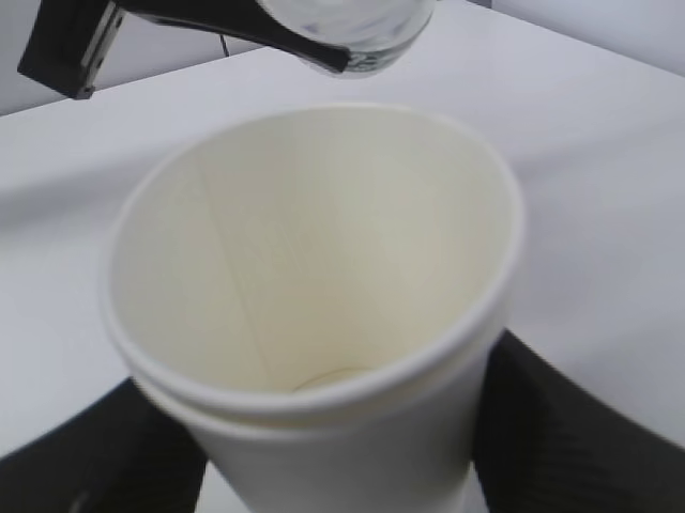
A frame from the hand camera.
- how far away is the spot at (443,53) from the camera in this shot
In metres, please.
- Roughly 0.550 m.
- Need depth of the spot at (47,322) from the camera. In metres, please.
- Its depth is about 0.297 m.
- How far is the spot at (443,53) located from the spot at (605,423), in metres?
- About 0.527 m.
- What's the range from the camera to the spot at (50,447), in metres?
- I'd estimate 0.070 m.
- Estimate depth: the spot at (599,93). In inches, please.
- I'd estimate 15.9 in.
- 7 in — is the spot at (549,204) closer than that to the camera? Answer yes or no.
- no
